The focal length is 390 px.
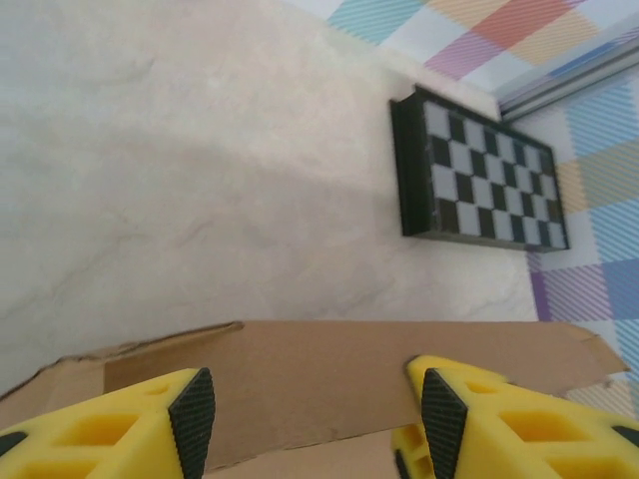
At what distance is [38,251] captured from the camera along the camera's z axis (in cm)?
25.4

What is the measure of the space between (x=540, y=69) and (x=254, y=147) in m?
0.51

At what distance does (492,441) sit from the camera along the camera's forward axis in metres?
0.06

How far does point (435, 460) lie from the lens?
0.08 meters

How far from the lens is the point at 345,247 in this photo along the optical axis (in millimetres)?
408

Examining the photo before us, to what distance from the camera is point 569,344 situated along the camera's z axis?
0.933 ft

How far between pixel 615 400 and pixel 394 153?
508 millimetres

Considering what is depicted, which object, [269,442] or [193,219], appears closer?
[269,442]

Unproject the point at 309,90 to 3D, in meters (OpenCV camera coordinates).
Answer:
(-0.005, -0.162, 0.421)

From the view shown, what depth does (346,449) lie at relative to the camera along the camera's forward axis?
0.35 meters

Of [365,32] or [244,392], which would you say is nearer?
[244,392]

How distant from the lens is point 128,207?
29.2 cm

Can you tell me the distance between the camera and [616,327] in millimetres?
588

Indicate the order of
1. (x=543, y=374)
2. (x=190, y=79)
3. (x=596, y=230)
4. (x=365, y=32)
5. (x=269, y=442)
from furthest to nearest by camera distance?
(x=596, y=230), (x=365, y=32), (x=190, y=79), (x=543, y=374), (x=269, y=442)

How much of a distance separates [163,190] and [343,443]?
272 millimetres

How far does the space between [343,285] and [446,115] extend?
0.26 m

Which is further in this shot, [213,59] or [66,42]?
[213,59]

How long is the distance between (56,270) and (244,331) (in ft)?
0.60

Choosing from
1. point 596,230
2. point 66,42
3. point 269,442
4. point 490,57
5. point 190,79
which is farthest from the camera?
point 596,230

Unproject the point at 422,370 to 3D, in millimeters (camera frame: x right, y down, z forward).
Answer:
(47, 56, 170)

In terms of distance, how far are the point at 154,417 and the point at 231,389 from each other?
69 millimetres

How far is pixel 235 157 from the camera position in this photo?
0.35 meters

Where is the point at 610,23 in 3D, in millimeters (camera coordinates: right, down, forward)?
(397, -291, 520)
